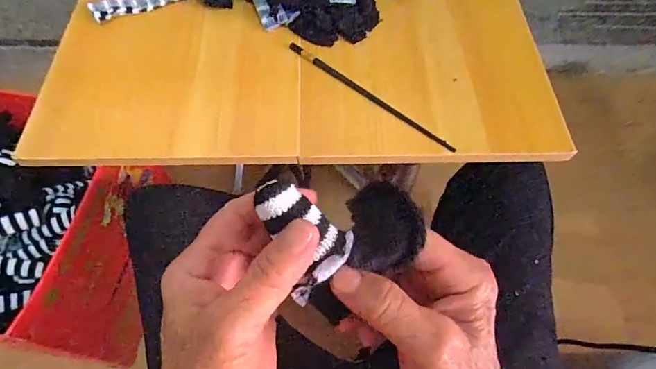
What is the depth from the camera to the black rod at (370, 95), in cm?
46.7
